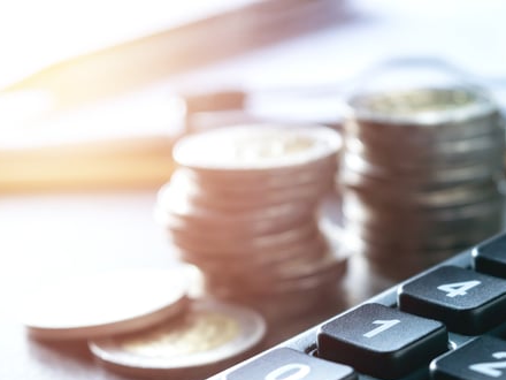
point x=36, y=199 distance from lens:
34 centimeters
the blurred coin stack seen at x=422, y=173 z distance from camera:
29 centimeters
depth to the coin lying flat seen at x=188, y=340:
26 centimeters
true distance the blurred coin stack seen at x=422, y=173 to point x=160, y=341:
5 centimeters
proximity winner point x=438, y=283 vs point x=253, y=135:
point x=438, y=283
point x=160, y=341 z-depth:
26 centimeters
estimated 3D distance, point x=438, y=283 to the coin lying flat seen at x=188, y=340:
4 centimeters
